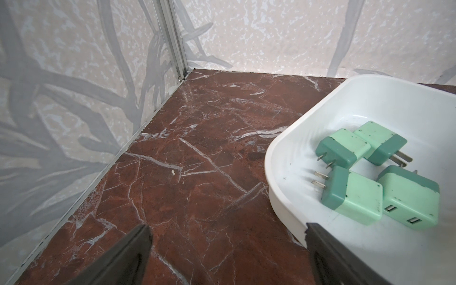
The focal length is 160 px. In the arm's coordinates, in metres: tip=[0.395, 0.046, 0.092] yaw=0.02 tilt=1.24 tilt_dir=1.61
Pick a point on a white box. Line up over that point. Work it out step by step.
White box: at (283, 152)
Where the gripper would land: (233, 261)
Gap right in the image ≈ 0.064 m
Gap up in the image ≈ 0.092 m
Image right, in the arm's axes = (cos(yaw), sin(yaw)) = (cos(0.02), sin(0.02)) = (1.000, 0.020)
Image up, in the arm's axes = (-sin(yaw), cos(yaw)) = (-0.020, 1.000)
Move = gap right × image right + gap up × image up = 0.064 × (1.000, 0.020) + 0.092 × (-0.020, 1.000) = (0.062, 0.093) m
New position = tip + move = (0.395, 0.046) + (0.062, 0.093) = (0.457, 0.139) m
Length of the move = √(0.062² + 0.093²) = 0.112 m
Lined up to begin with (within 0.02 m)? 0.112 ≥ 0.02, so no
